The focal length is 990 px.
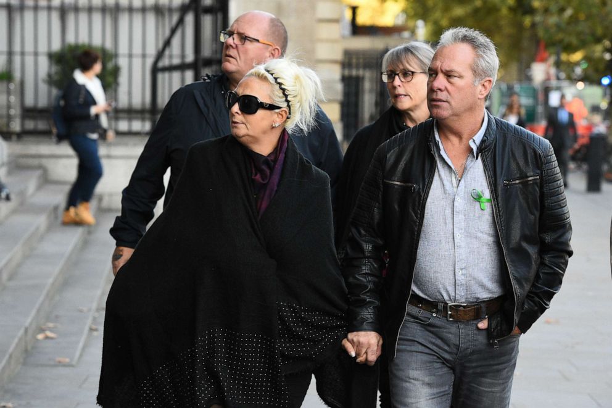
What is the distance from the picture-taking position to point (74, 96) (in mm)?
11141

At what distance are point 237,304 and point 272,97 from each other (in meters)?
0.73

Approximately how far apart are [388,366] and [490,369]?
0.37 meters

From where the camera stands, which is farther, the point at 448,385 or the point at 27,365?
the point at 27,365

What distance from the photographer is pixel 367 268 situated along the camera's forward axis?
3.56 meters

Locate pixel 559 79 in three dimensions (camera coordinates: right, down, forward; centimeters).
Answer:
(913, -446, 3569)

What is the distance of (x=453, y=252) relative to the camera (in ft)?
11.3

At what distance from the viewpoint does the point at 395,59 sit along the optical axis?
4.57 metres

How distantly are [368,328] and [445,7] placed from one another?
3376 centimetres

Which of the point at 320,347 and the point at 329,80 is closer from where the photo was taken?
the point at 320,347

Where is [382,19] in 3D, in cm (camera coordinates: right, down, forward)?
(356, -854, 4597)

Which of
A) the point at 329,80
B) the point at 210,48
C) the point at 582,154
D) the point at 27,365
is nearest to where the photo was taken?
the point at 27,365

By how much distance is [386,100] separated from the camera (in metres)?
20.2

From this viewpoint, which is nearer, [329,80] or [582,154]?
[329,80]

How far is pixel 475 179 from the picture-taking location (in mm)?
3430

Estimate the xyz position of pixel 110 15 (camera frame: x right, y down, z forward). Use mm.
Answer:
(-3126, -3003, 15844)

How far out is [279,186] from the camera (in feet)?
11.2

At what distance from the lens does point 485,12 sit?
36906mm

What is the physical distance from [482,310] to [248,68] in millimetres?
1687

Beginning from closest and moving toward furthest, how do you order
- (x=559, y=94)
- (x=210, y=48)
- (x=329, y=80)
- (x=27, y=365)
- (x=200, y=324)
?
(x=200, y=324), (x=27, y=365), (x=210, y=48), (x=329, y=80), (x=559, y=94)

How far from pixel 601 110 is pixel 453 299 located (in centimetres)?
2926

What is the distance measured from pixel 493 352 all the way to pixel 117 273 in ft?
4.48

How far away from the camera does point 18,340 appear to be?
626 centimetres
